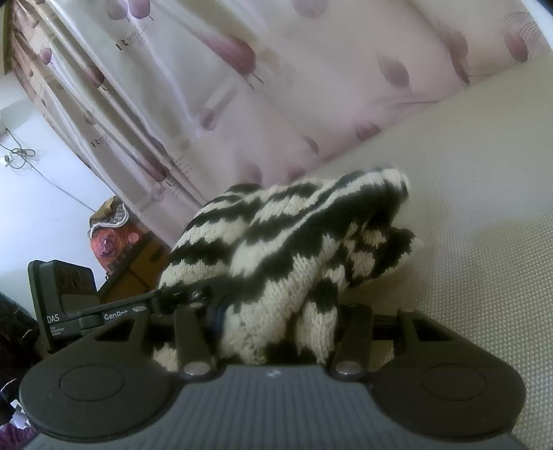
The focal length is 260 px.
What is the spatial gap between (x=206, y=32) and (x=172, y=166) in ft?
1.583

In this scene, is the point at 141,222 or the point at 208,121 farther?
the point at 141,222

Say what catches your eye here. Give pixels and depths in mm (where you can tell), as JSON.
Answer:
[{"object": "cable", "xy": [31, 166]}, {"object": "box", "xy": [114, 242], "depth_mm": 1059}]

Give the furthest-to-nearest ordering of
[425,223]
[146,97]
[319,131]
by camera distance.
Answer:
[146,97], [319,131], [425,223]

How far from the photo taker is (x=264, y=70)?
48.6 cm

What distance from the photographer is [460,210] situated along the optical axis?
7.55 inches

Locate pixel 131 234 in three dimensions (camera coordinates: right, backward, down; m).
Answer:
(-0.696, -1.103, 0.012)

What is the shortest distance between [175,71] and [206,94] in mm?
129

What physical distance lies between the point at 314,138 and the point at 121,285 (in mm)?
963

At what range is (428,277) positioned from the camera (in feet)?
0.571

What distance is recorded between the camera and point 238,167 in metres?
0.791

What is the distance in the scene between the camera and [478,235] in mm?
160

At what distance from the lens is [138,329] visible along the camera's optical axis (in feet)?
0.229

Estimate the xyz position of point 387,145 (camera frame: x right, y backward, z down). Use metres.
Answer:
(0.208, -0.441, -0.165)

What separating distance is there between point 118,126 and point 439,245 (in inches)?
41.13

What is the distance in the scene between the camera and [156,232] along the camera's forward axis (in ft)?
3.610

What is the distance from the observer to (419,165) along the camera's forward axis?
293 millimetres

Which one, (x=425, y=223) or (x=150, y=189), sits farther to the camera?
(x=150, y=189)
